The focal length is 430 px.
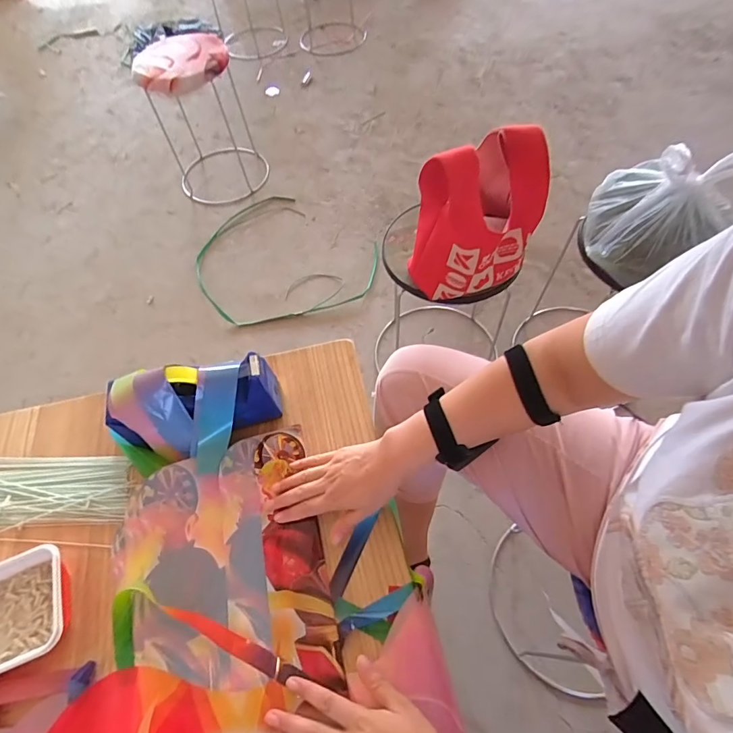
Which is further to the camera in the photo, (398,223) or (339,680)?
(398,223)

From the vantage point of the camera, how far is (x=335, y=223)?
5.174 feet

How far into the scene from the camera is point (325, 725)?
42.6 cm

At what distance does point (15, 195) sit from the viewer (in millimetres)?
1781

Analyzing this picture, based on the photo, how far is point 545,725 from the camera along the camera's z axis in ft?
2.746

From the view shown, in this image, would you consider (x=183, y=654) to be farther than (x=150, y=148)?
No

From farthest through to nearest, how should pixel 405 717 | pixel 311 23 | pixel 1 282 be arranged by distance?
1. pixel 311 23
2. pixel 1 282
3. pixel 405 717

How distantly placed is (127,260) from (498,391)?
1512mm

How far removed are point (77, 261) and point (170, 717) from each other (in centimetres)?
151.4

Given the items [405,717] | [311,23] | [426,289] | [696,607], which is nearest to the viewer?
[696,607]

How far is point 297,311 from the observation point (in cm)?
134.8

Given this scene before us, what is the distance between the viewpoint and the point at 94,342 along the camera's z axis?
1.317m

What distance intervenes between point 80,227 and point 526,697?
199.0 centimetres

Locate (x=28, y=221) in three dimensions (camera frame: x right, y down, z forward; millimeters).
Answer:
(-1308, -560, 1666)

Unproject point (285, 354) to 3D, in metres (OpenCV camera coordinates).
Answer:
(-0.129, -0.019, 0.682)

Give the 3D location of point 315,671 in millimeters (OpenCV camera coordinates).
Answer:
(-54, 326, 459)

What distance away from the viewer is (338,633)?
477 mm

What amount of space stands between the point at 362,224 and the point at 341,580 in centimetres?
129.0

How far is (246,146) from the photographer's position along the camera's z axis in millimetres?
1767

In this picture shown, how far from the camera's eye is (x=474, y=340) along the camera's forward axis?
1265mm

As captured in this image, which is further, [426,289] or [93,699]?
[426,289]

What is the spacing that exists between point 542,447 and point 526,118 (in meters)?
1.630

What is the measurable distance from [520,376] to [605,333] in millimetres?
109
